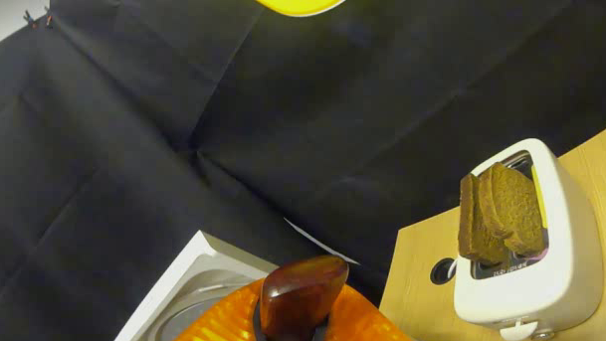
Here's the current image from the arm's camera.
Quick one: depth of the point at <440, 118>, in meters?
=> approx. 0.523 m
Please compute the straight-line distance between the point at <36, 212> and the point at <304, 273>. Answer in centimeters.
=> approx. 84.7 cm
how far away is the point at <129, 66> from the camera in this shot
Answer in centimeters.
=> approx. 65.5 cm
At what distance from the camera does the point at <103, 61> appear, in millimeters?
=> approx. 669 mm
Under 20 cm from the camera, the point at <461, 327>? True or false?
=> false
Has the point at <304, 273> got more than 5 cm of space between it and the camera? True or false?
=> true
